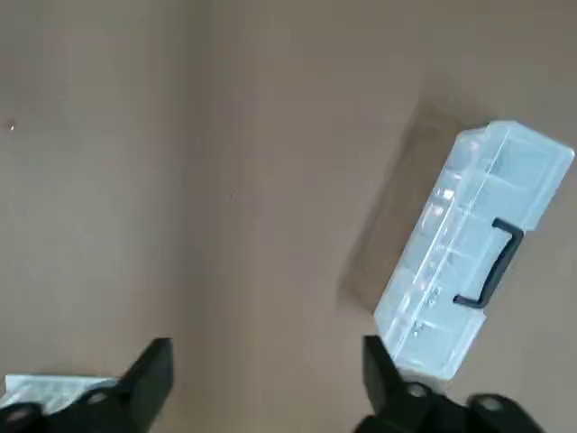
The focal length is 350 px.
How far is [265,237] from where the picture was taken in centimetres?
58.5

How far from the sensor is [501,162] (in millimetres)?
471

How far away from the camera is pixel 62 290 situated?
2.000 feet

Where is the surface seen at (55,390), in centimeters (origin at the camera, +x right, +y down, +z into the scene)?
(-43.3, 31.8, 64.0)

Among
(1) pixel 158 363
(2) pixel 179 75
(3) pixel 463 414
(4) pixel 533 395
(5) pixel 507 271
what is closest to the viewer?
(3) pixel 463 414

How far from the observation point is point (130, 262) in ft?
1.958

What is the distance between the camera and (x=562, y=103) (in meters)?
0.534

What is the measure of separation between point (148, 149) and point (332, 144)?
29.3cm

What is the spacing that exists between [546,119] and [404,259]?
0.308 meters

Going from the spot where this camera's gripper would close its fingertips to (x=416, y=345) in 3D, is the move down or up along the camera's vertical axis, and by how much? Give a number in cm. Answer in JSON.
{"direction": "down", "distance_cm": 13.6}

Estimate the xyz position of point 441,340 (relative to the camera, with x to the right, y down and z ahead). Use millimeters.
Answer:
(228, 184, 521)

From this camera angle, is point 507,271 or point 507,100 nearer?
point 507,100

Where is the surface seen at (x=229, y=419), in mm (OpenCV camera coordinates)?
(-115, 383, 661)

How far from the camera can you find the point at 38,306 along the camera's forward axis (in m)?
0.616

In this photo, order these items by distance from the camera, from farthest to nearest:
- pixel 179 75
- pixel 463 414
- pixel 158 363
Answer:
pixel 179 75
pixel 158 363
pixel 463 414

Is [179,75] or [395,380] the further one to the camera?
[179,75]

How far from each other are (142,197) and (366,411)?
0.562 meters

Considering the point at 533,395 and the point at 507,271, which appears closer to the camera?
the point at 507,271

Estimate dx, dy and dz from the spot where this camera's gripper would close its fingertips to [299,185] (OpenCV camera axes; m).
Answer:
(0.025, -0.107, 0.410)

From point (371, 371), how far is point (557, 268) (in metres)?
0.633

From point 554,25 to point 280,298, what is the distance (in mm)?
593

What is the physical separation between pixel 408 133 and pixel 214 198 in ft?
1.076

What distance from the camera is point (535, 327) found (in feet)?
2.008

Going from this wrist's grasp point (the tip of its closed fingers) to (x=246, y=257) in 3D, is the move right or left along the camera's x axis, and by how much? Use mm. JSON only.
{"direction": "left", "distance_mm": 64}

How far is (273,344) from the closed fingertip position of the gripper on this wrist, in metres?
0.502

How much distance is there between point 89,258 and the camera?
0.596m

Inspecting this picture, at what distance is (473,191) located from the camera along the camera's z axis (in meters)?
0.471
